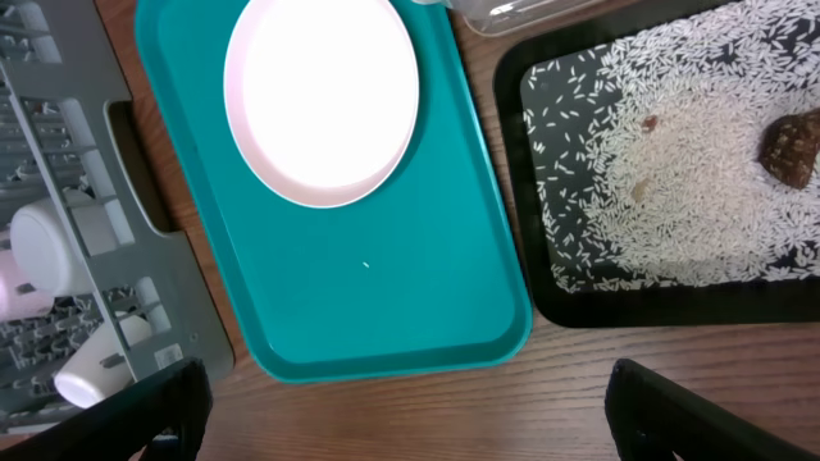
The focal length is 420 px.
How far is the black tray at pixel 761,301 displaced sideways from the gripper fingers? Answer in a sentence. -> For the fingers to line up with the black tray at pixel 761,301, the hand should shift 21.9 cm right.
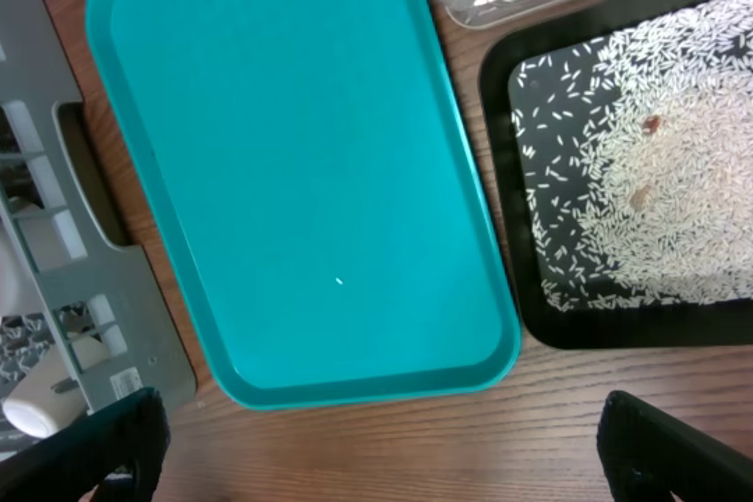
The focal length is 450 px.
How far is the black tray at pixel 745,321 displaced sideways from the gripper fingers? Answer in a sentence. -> For the fingers to line up with the black tray at pixel 745,321, the hand should shift 21.0 cm right.
